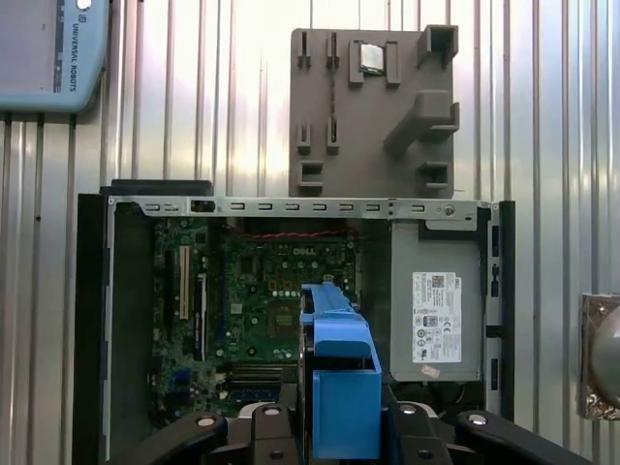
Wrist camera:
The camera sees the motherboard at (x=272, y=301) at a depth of 46.6 cm.
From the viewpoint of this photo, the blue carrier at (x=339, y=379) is 11.8 cm away.
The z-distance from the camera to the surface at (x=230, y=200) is 31.1 cm.
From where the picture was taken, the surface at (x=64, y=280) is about 47.7 cm away.
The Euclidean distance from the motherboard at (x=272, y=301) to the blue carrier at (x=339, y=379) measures 35.4 cm.
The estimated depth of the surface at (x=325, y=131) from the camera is 48.4 cm.
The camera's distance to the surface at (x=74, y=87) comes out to 44.7 cm.
